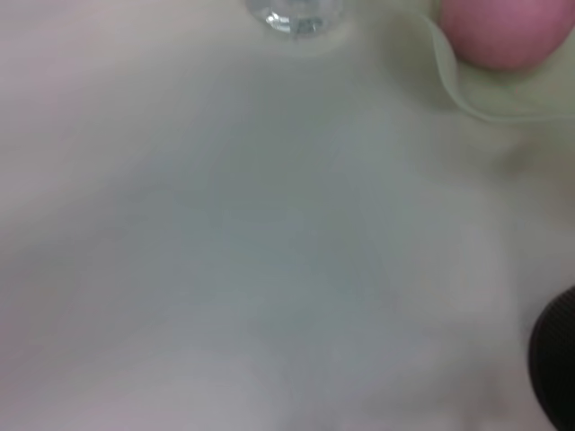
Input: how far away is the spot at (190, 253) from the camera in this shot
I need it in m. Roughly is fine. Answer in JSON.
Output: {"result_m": 0.25}
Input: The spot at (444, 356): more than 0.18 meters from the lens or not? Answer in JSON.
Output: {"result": true}
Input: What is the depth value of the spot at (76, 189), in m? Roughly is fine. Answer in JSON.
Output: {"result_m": 0.26}
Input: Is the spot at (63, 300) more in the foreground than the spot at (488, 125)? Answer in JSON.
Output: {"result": true}
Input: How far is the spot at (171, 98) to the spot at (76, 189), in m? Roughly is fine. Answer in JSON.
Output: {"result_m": 0.07}
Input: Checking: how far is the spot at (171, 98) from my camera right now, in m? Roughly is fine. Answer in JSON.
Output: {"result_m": 0.28}
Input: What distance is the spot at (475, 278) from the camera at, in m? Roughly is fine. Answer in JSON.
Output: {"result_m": 0.24}
